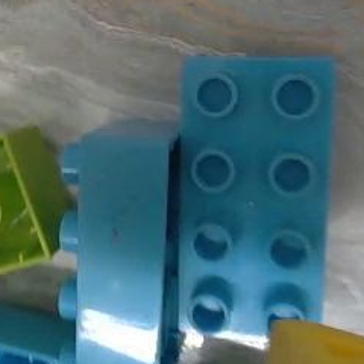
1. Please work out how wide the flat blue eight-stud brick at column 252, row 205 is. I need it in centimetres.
3.1 cm.
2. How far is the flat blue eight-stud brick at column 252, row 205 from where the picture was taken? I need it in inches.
5.0 in.
